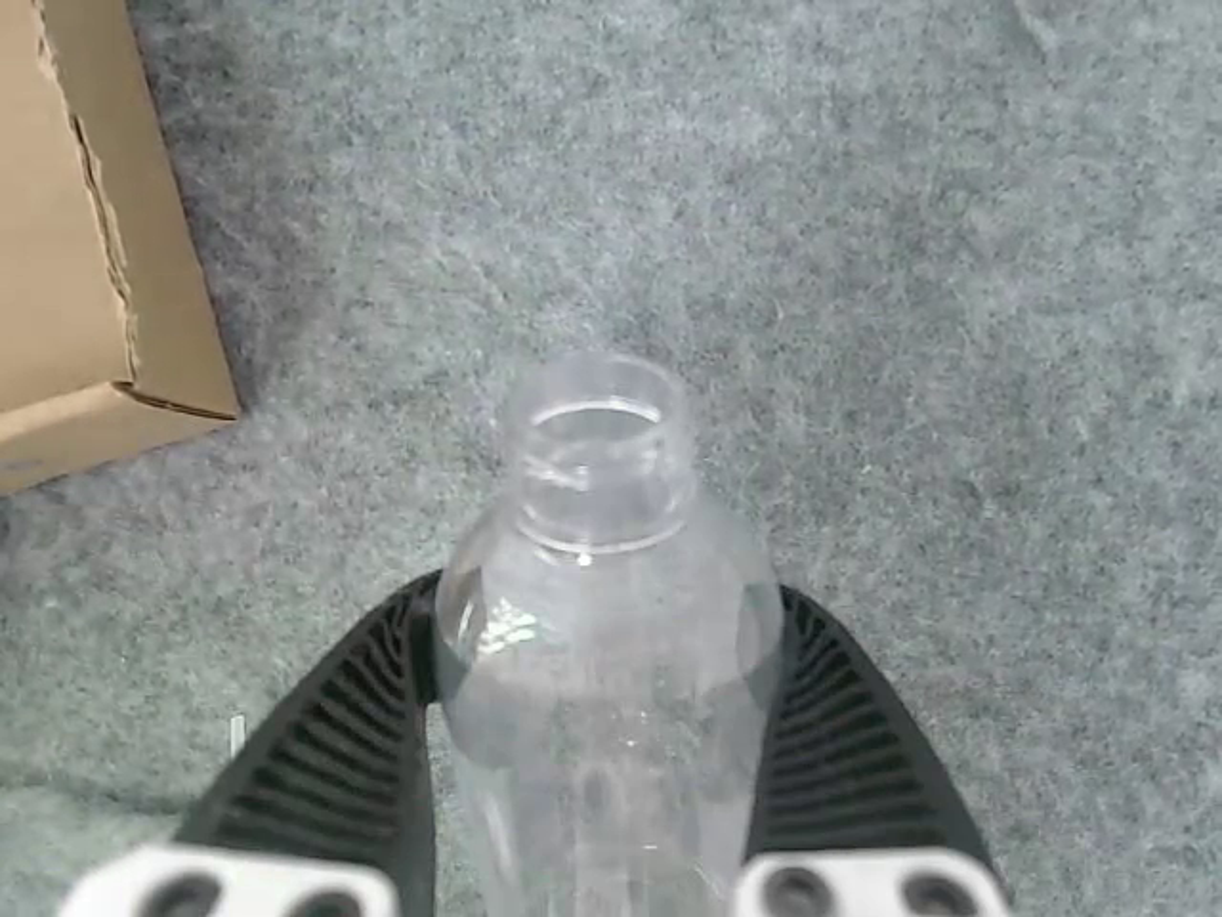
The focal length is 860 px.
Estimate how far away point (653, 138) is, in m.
0.219
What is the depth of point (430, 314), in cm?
21.8
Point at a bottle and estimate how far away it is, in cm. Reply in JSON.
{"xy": [608, 648], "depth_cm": 11.6}
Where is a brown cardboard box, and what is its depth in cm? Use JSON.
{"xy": [111, 214], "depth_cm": 17.0}
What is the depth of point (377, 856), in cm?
8.0
